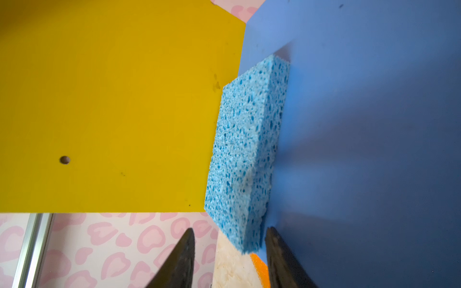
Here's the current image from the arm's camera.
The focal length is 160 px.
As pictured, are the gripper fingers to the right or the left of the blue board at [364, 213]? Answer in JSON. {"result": "left"}
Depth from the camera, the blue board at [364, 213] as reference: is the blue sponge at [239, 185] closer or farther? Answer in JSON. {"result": "farther"}
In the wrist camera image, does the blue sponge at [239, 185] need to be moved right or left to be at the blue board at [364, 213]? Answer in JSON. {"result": "right"}
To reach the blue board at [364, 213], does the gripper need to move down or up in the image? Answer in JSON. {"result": "up"}
